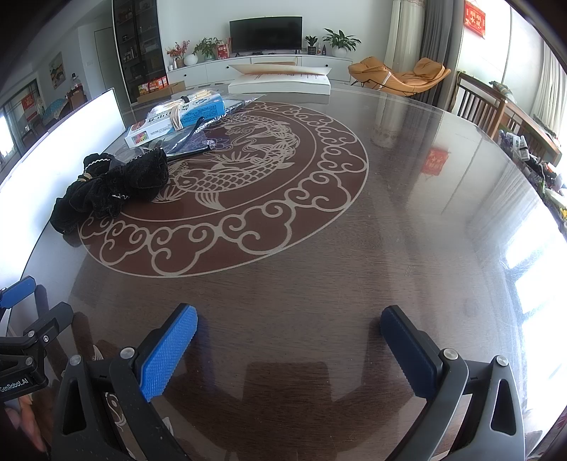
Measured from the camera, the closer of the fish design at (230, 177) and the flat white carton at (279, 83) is the fish design.
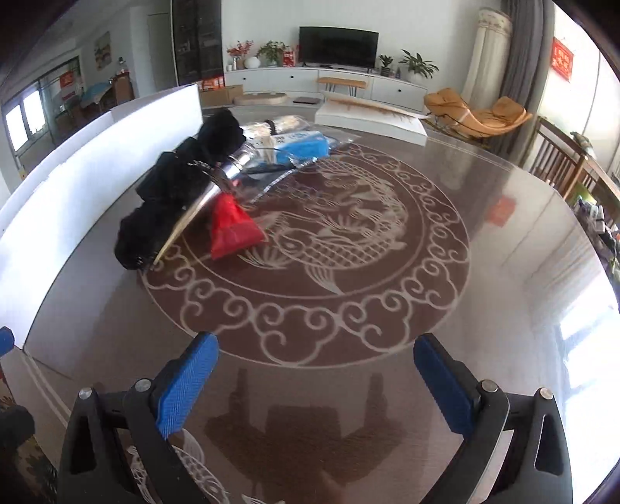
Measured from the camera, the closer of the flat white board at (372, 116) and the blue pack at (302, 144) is the blue pack.
